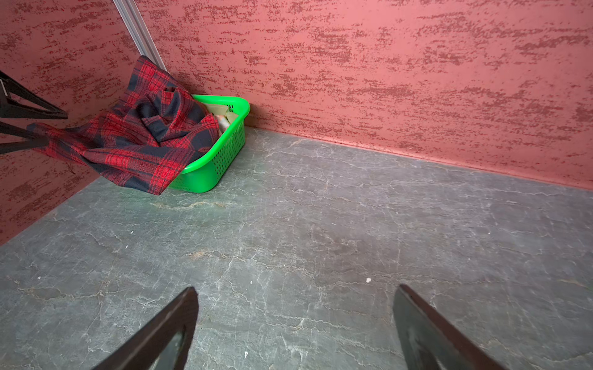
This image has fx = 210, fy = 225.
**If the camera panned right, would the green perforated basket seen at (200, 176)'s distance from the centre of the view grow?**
Yes.

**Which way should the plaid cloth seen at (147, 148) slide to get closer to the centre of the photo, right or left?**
Right.

